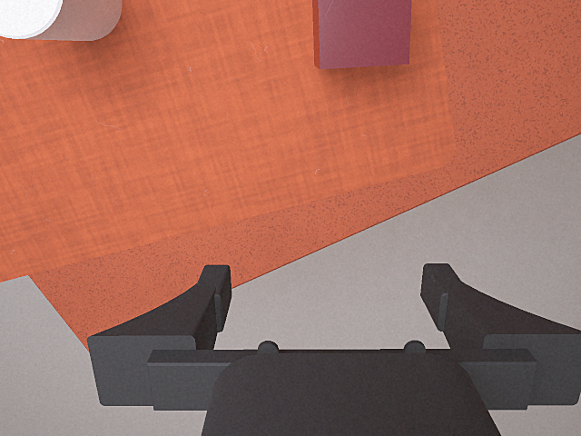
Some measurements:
Identify the one closer to the camera: the block at (361, 33) or point (60, 428).
the block at (361, 33)
what is distance of point (1, 332) to the camera
1167 mm
Distance of point (201, 236) from the lens?
333 mm
The block at (361, 33) to point (1, 332), how far?
1286 mm
depth from camera for point (231, 203)
323 mm
